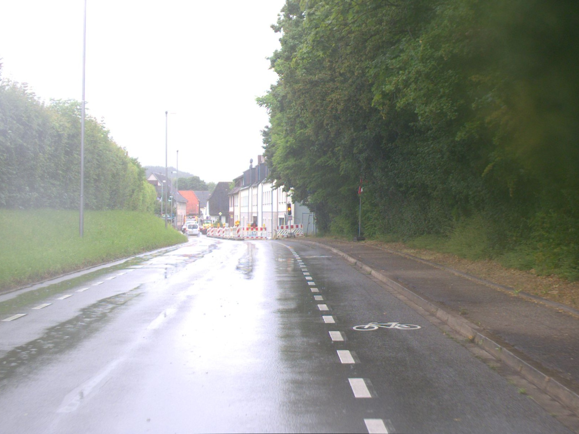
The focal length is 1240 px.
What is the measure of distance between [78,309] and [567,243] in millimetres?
9164

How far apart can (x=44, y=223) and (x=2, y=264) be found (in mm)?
11188

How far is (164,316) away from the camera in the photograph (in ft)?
54.7

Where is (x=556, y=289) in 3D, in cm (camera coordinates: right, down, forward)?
(418, 112, 1938)

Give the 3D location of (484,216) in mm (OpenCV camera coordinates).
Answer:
(4943, -17, 31363)

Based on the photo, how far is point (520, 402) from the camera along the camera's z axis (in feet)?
30.5

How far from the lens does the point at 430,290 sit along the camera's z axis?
20.2 m

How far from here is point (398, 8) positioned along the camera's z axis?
2727cm

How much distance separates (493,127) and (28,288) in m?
9.25

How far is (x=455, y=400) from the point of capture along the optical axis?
375 inches

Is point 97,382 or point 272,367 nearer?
point 97,382

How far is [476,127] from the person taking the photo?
23.6m

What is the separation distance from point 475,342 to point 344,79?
918 inches

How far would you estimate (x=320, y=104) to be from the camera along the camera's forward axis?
134 feet

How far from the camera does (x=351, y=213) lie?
237ft

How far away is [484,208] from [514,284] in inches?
416

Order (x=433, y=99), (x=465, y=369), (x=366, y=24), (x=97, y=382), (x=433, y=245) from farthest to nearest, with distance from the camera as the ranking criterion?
(x=433, y=245), (x=366, y=24), (x=433, y=99), (x=465, y=369), (x=97, y=382)

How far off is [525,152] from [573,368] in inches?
522

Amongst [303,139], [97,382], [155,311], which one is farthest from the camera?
[303,139]

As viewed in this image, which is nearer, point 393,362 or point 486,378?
point 486,378

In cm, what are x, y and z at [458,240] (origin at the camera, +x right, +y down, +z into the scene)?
(466, 64, 3416)

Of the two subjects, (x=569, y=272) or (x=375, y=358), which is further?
(x=569, y=272)

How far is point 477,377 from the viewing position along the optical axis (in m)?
10.5
